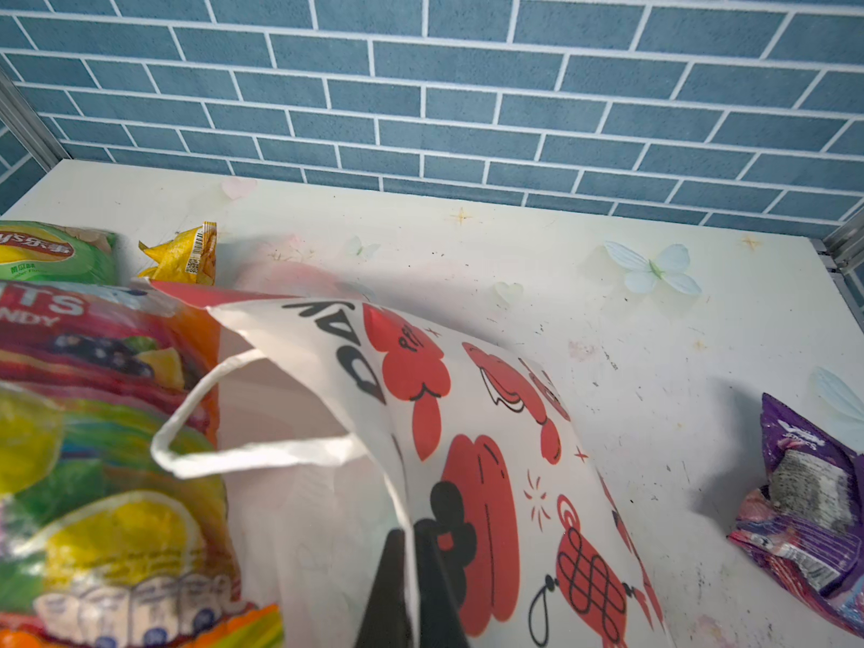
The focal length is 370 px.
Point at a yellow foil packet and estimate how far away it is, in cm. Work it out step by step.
Position in the image: (186, 257)
Opposite edges: (143, 251), (215, 253)
Size in pixels = √((215 - 143)² + (253 - 251)²) = 72 px
Physical size ≈ 7.6 cm
Depth = focal length × physical size / size in pixels = 370 × 7.6 / 72 = 39.1 cm
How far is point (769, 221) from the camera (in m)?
0.496
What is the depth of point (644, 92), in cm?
40.4
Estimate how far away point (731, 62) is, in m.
0.373
